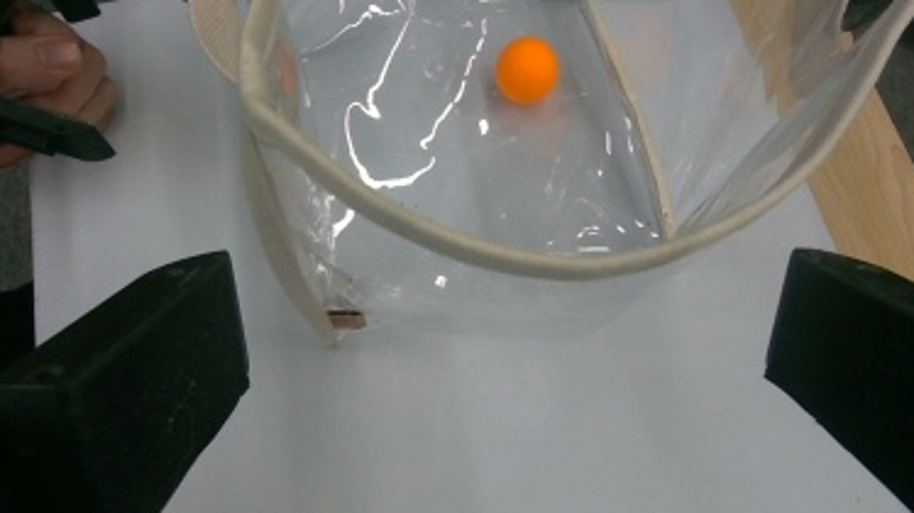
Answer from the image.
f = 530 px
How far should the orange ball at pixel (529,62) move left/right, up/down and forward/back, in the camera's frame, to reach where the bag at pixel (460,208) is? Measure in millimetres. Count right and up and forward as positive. -43, -91, 12
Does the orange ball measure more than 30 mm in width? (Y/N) Y
